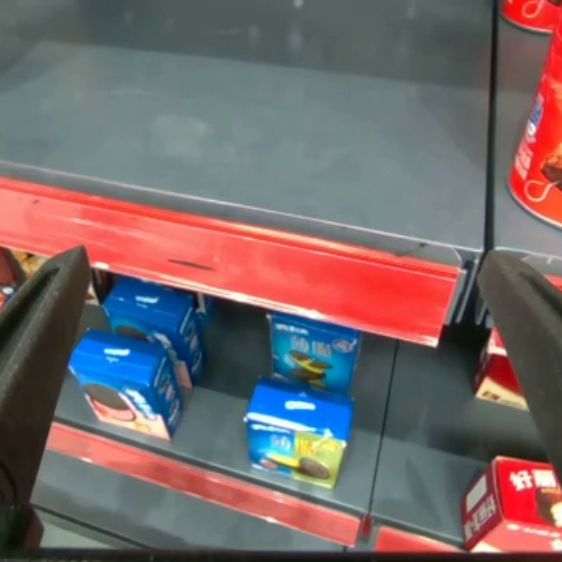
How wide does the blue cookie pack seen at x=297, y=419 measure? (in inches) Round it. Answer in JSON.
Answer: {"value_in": 4}
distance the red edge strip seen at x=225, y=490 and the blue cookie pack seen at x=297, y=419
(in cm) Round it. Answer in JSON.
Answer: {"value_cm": 18}
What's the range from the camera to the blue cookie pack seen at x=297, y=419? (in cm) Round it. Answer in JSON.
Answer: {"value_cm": 50}
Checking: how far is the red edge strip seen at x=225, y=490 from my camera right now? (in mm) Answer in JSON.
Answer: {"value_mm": 613}
